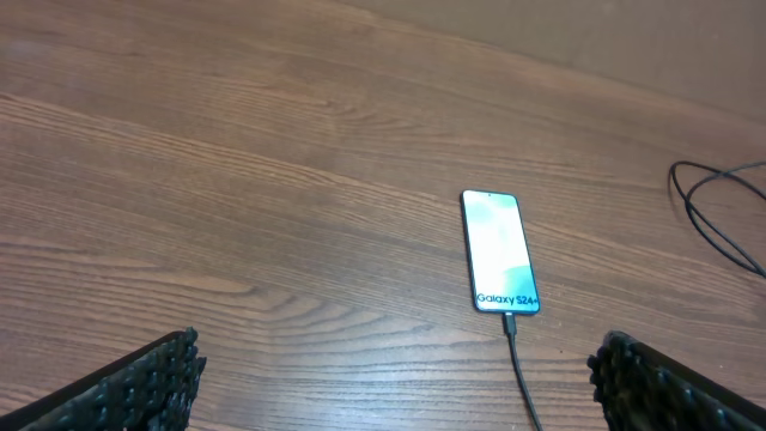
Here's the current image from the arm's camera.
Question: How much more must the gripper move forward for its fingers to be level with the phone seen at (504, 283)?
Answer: 11.2 inches more.

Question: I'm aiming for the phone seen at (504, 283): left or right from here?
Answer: It's right for the phone seen at (504, 283).

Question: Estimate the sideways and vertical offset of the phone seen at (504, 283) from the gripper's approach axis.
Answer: Move the gripper 5.3 inches right and 7.3 inches down.

